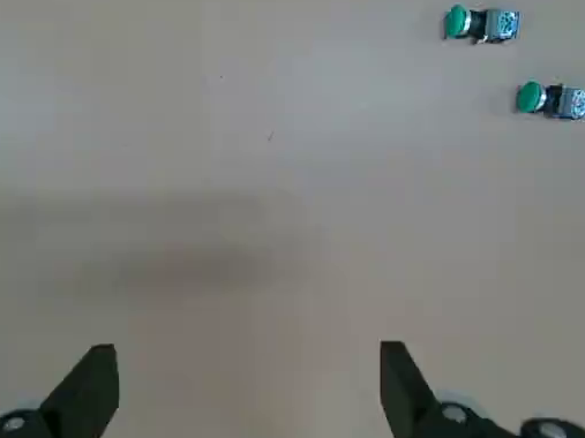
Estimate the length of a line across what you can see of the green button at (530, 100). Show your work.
Real size ≈ 3.7 cm
Opposite edges: (530, 82), (530, 112)
Apparent size = 112 − 82 = 30 px
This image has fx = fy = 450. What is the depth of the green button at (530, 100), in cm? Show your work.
Distance from the camera = focal length × real size ÷ apparent size = 450 × 3.7 ÷ 30 = 55.5 cm
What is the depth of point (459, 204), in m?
0.588
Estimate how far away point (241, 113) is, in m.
0.579
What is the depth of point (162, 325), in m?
0.618
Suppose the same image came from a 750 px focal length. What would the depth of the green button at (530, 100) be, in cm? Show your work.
Distance from the camera = focal length × real size ÷ apparent size = 750 × 3.7 ÷ 30 = 92.5 cm
